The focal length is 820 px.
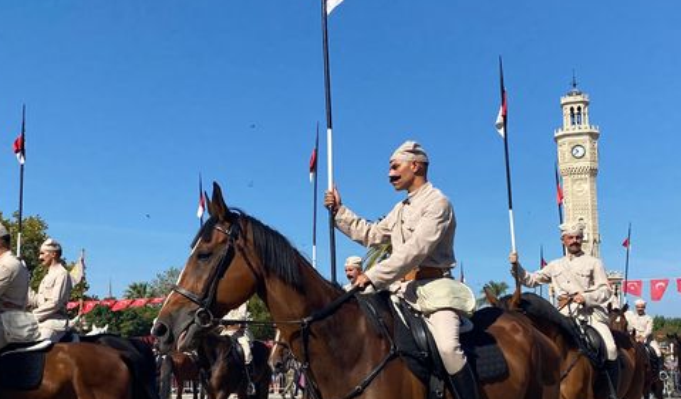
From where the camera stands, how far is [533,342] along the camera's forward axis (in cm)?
588

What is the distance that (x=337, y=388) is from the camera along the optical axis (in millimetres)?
4781

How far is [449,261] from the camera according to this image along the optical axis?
5592 mm

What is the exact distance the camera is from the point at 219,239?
481 centimetres

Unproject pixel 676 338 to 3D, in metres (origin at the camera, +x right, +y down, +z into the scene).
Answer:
(8.69, 3.64, 21.54)

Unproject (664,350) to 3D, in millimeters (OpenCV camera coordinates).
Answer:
(9852, 4614, 25243)

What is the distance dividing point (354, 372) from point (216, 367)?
1019 cm

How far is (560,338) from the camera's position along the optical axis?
8516mm

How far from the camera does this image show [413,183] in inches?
222

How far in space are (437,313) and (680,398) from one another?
2976cm

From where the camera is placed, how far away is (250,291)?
15.7 ft

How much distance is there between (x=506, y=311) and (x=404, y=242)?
4.11ft

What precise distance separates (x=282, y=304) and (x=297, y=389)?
30.7m

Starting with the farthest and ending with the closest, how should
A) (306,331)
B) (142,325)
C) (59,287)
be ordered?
(142,325)
(59,287)
(306,331)

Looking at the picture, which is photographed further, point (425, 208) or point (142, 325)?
point (142, 325)

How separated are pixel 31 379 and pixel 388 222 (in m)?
4.22

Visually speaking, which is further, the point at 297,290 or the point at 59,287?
the point at 59,287

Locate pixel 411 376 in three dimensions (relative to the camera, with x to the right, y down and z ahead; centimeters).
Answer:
(43, 108, 493)

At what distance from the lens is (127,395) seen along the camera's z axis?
7.97 metres

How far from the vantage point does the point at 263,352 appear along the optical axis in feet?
51.8

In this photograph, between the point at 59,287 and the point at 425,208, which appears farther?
the point at 59,287

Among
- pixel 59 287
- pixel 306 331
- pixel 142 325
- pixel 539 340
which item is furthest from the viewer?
pixel 142 325

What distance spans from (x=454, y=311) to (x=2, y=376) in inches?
185
